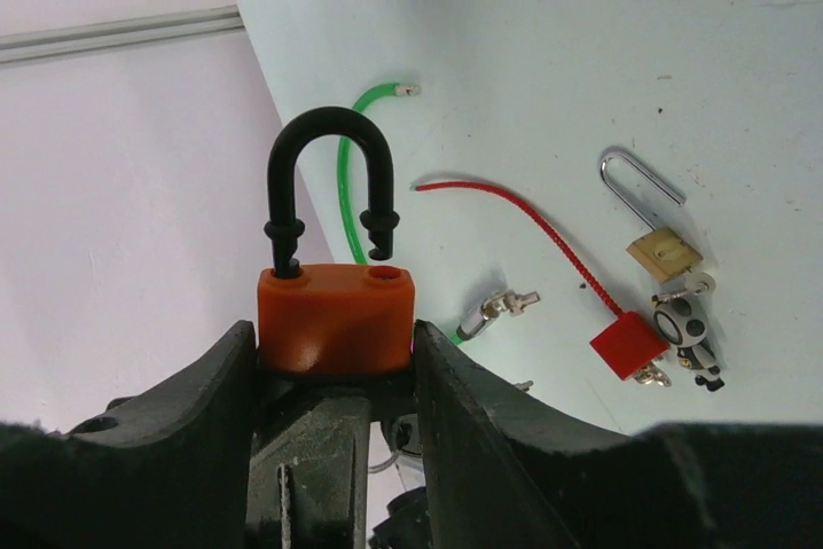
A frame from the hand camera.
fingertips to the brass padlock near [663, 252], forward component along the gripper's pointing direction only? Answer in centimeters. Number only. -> 9.5
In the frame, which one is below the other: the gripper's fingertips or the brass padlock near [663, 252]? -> The gripper's fingertips.
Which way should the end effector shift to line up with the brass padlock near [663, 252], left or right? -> right
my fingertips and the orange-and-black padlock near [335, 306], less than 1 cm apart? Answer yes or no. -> No.
